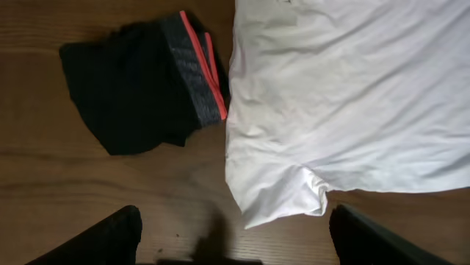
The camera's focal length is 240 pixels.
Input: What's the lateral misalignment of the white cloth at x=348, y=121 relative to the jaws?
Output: Estimate: 212 mm right.
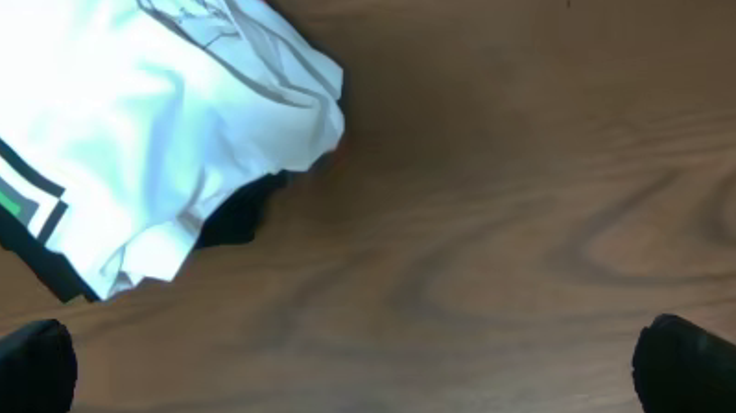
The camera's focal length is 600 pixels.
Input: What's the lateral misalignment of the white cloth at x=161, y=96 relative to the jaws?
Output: Estimate: 105 mm left.
